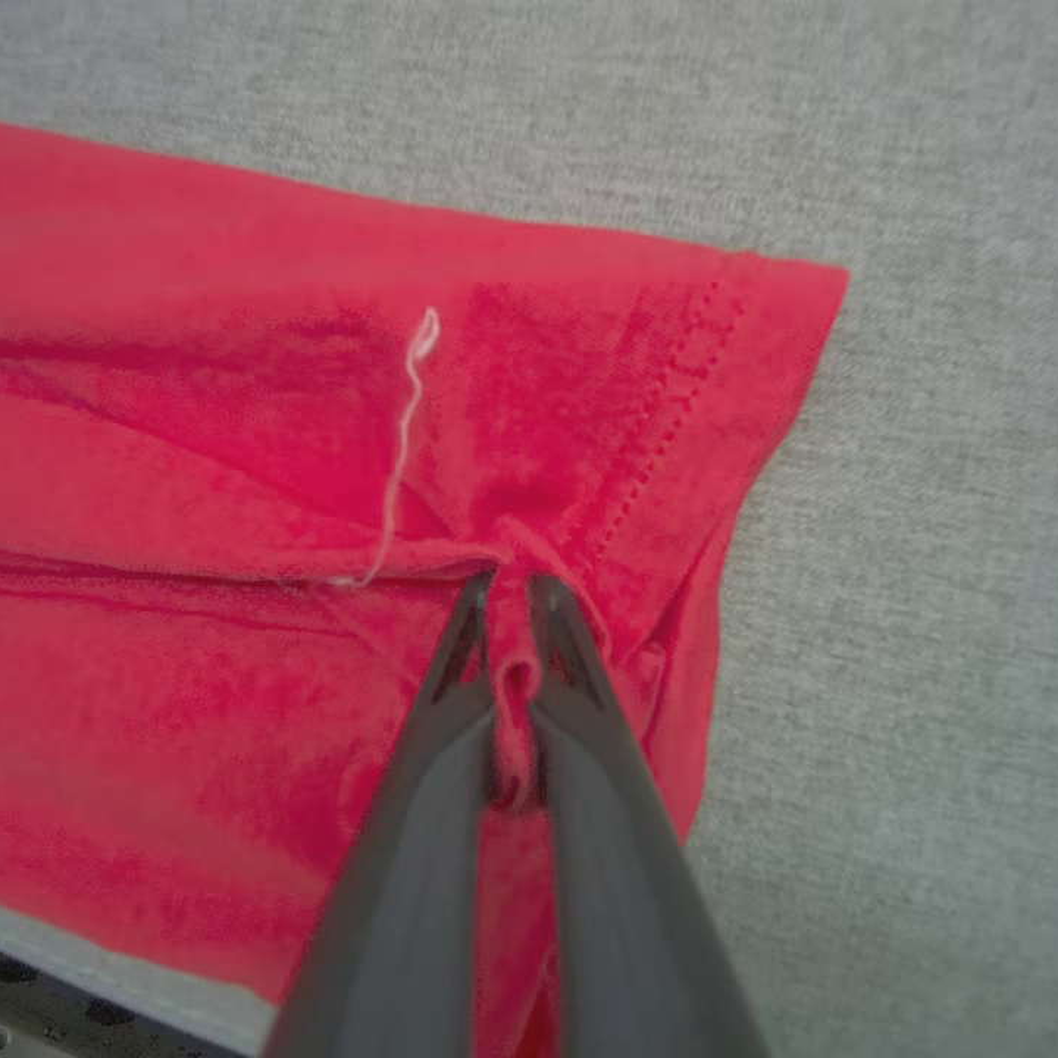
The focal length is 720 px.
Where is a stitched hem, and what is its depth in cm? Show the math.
Location: (681, 397)
Endpoints: (647, 431), (754, 478)
Size in the image = √((754 - 647)² + (478 - 431)²) = 117 px
True size ≈ 1.8 cm
Depth = focal length × true size / size in the image = 720 × 1.8 / 117 = 11.1 cm
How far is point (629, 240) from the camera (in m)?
0.106
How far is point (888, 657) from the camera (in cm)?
11.0
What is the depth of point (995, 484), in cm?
10.9
